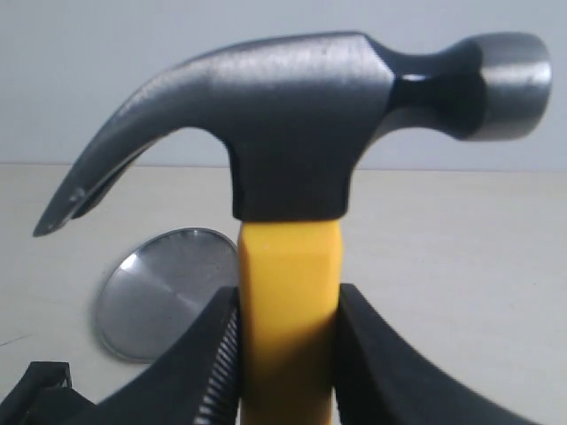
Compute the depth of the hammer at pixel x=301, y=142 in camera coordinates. 8.6 centimetres
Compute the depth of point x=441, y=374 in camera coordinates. 7.6 centimetres
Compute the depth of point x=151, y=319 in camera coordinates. 57.9 centimetres
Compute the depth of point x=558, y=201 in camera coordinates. 55.9 centimetres
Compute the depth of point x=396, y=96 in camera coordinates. 8.5 centimetres
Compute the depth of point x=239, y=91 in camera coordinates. 8.2 centimetres
